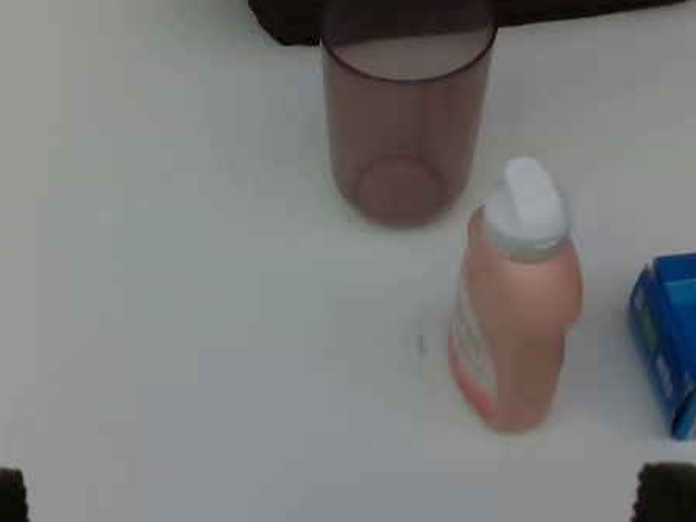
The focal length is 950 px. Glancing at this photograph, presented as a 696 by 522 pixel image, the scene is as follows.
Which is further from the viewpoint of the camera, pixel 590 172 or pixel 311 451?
pixel 590 172

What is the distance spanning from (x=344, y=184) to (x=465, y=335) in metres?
0.086

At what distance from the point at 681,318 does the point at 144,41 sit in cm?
25.4

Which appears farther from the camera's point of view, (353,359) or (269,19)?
(269,19)

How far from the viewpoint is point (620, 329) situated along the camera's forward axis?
1.101ft

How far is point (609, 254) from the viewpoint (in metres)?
0.355

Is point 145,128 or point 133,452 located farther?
point 145,128

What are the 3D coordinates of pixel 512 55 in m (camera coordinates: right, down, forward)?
(0.070, -0.088, 0.412)

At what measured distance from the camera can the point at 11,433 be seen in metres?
0.311

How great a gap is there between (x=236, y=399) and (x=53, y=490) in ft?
0.212

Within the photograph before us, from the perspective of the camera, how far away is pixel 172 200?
1.202ft

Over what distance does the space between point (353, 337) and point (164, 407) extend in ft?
0.228

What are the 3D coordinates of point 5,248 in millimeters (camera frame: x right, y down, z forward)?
(-129, -5, 353)

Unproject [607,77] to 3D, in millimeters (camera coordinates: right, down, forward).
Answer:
(108, -77, 406)

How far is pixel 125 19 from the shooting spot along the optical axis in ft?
1.397

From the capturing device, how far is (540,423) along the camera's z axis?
12.37 inches

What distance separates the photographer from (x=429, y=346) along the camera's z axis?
0.332 metres

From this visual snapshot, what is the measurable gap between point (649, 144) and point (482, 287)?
0.155m

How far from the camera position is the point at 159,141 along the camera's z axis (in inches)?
15.12

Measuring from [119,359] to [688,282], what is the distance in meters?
0.188

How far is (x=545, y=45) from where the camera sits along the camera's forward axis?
41.6cm
